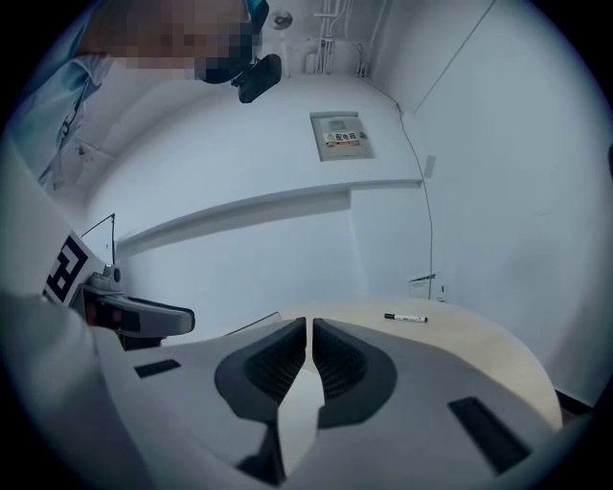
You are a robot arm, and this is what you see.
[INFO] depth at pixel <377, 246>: 104.9cm
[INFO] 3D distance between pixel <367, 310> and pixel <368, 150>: 125.0cm
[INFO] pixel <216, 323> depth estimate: 104.1cm
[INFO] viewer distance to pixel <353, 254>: 113.5cm
